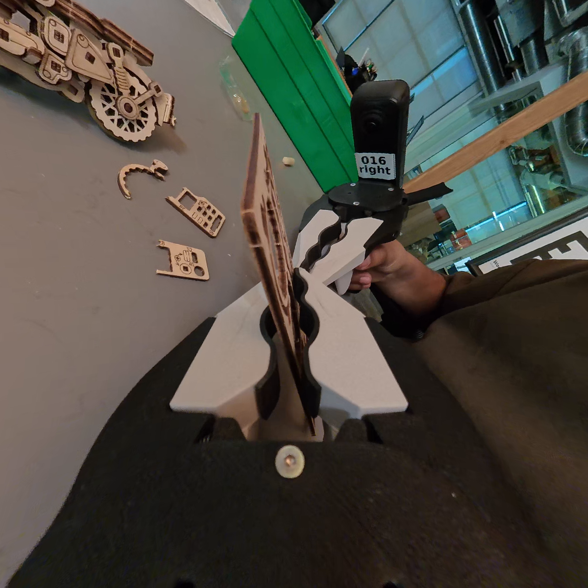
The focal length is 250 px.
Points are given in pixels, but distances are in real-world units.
How much distance lies between the spot at (312, 309) and the spot at (585, 141), point to point?
Answer:
Roughly 437.8 cm.
If I'm looking through this camera, how far away is the spot at (576, 324)?
Answer:
Roughly 21.7 cm.
Let me know the depth of the spot at (433, 363).
Answer:
Roughly 26.2 cm.
i need the depth for the spot at (585, 141)
Answer:
Roughly 266.2 cm.
Could you estimate how far the spot at (312, 309) is from the camera?
Answer:
Roughly 10.0 cm.
Say how far the spot at (576, 324) is from the spot at (544, 38).
Answer:
Roughly 476.1 cm.
If I'm looking through this camera, how far away is the spot at (544, 38)?
Answer:
Roughly 284.0 cm.
